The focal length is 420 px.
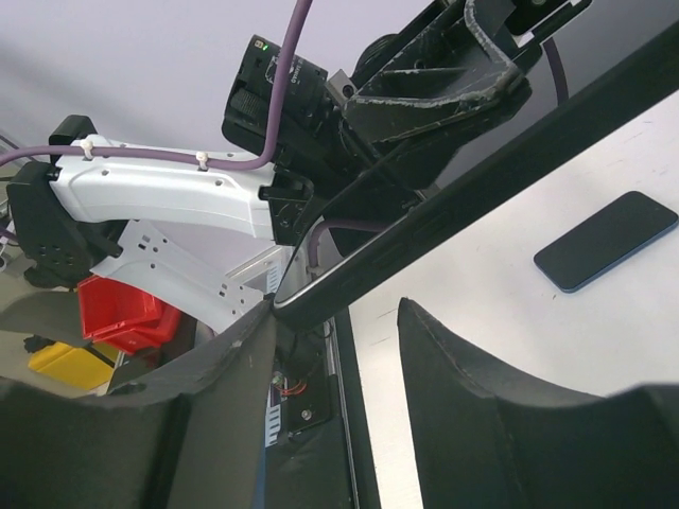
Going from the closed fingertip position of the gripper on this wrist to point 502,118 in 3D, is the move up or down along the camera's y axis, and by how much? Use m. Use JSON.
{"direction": "up", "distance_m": 0.058}

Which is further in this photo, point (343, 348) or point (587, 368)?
point (343, 348)

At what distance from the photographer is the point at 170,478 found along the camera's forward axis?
0.062 m

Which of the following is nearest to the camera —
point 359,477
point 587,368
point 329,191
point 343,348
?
point 329,191

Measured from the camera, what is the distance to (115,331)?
810mm

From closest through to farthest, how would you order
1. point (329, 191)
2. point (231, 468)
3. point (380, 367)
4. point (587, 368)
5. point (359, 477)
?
point (231, 468) → point (329, 191) → point (587, 368) → point (359, 477) → point (380, 367)

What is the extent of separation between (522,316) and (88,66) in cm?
69.1

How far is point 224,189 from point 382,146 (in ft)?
0.584

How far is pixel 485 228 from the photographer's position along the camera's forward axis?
60.4 centimetres

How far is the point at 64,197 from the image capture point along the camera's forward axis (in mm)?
330

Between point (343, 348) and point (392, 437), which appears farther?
point (343, 348)

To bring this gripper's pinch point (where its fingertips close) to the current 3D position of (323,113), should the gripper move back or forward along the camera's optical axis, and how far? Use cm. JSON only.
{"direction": "forward", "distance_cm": 10.5}

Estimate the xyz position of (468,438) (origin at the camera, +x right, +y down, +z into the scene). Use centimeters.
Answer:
(2.0, 2.9, 6.6)

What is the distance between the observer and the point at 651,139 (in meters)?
0.534

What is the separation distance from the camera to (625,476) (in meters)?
0.035

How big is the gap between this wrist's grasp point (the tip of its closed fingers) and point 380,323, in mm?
473

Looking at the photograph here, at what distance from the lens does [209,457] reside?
7.4 centimetres

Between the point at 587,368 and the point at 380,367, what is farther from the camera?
the point at 380,367

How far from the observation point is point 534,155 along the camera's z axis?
9.2 cm

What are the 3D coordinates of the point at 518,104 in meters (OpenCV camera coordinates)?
(0.049, -0.043, 0.114)

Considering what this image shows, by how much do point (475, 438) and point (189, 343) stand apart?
0.838m

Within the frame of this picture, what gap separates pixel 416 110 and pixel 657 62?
75 mm

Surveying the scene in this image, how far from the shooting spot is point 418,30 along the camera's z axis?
193 mm

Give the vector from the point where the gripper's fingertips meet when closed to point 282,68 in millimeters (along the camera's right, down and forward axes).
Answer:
(-31, -123, 78)

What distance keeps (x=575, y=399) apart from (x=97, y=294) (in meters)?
0.966

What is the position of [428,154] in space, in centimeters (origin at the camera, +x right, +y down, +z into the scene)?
(3.3, -4.0, 15.6)

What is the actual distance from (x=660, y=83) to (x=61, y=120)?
0.782 m
